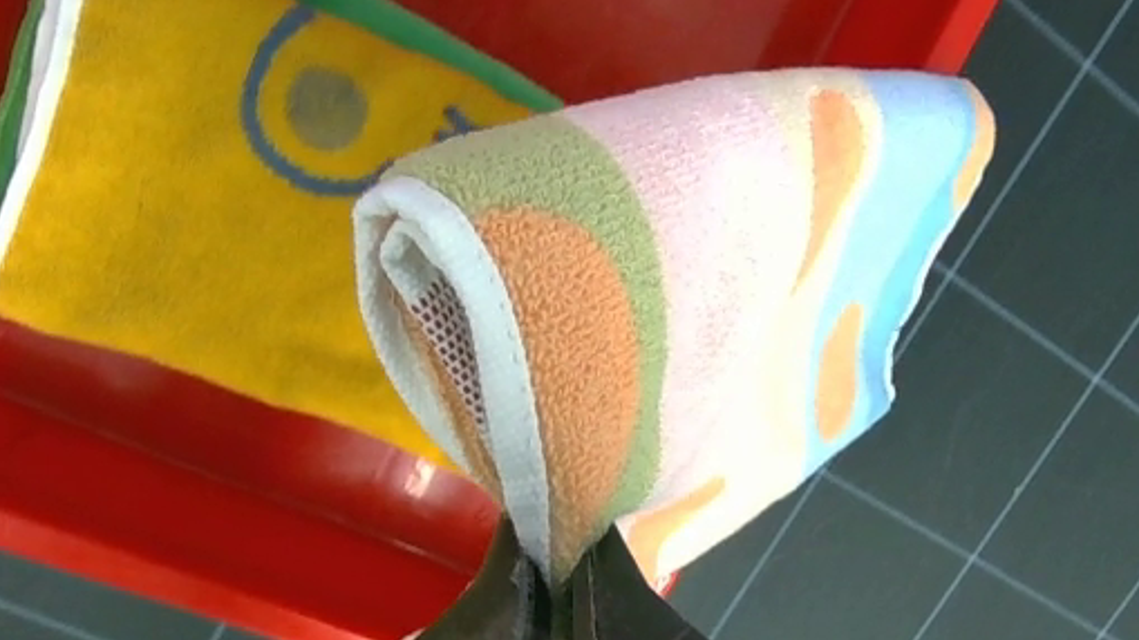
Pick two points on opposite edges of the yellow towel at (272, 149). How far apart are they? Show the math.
True size ~ 12.7 cm
Endpoints: (199, 374), (317, 15)
Size in pixels = sqrt((317 - 199)**2 + (374 - 15)**2) = 378 px
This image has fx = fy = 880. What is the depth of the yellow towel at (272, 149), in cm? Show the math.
Depth = focal length * true size / size in pixels = 880 * 12.7 / 378 = 29.6 cm
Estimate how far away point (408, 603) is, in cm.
34.6
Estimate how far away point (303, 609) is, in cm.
30.8
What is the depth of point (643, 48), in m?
0.344
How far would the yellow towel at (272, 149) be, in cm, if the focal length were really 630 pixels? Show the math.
Depth = focal length * true size / size in pixels = 630 * 12.7 / 378 = 21.2 cm
